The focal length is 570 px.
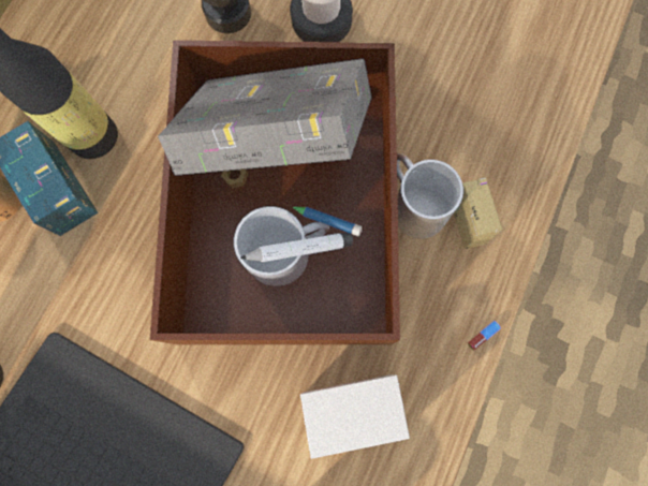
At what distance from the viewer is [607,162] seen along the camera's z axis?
178.6cm

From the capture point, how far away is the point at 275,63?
816mm

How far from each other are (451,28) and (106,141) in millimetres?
562

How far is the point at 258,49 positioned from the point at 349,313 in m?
0.39

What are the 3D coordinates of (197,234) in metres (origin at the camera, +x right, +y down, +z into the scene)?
(-0.183, -0.013, 0.839)

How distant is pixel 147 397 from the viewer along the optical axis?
782 millimetres

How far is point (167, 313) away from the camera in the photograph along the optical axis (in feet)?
2.42

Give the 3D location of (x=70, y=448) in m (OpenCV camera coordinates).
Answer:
(-0.333, 0.271, 0.769)

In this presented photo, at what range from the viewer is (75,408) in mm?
781

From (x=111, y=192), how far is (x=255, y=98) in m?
0.28

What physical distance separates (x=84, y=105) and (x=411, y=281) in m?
0.50

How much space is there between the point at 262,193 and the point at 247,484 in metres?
0.40

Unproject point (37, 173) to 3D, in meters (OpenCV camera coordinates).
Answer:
(-0.386, -0.094, 0.788)

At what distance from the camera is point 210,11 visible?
2.899 ft

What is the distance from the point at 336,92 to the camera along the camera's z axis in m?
0.68

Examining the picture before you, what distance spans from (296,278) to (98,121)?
0.35 m

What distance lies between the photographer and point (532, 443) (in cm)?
160.6

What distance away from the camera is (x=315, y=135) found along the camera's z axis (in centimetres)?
65.3
